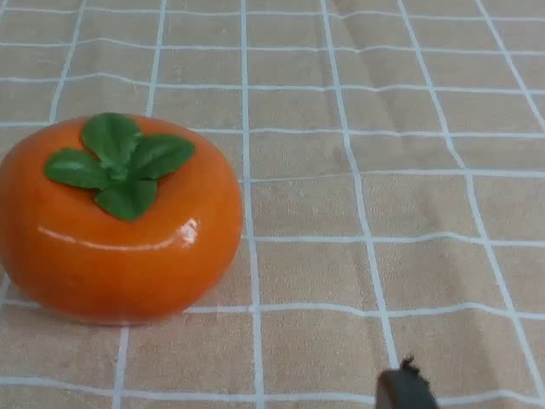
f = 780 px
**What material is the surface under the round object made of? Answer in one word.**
Fabric

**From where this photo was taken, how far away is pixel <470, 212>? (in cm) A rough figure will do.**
Measured from the camera, pixel <470, 212> is 35 centimetres away.

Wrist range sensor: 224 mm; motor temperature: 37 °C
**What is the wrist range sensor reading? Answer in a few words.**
224 mm

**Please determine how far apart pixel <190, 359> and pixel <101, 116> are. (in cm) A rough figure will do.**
A straight line from pixel <190, 359> to pixel <101, 116> would be 9 centimetres long.

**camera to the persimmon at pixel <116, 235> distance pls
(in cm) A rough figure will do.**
The depth of the persimmon at pixel <116, 235> is 25 centimetres.

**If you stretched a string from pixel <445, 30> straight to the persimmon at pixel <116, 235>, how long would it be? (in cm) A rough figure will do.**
The estimated distance from the persimmon at pixel <116, 235> to pixel <445, 30> is 29 centimetres.

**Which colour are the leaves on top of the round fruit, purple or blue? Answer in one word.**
Green

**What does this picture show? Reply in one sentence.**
A shiny orange persimmon with green leaves on top sits on a beige cloth with a pale grid pattern, with a dark object partly visible at the bottom edge.

